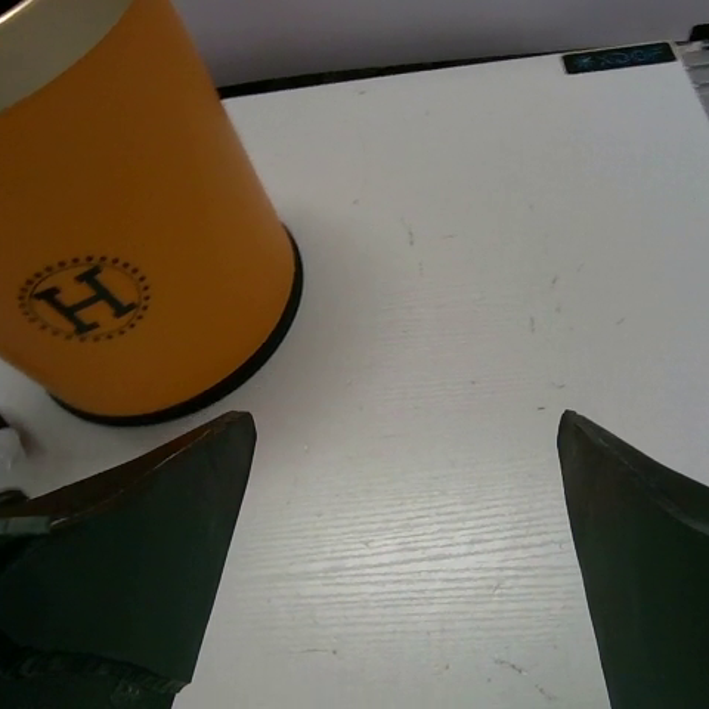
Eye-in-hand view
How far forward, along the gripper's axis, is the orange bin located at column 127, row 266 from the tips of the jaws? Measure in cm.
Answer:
16.0 cm
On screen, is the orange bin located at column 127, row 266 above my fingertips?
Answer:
yep
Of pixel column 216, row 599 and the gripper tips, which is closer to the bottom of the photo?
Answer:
pixel column 216, row 599
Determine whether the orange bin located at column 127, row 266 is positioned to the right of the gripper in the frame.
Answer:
nope
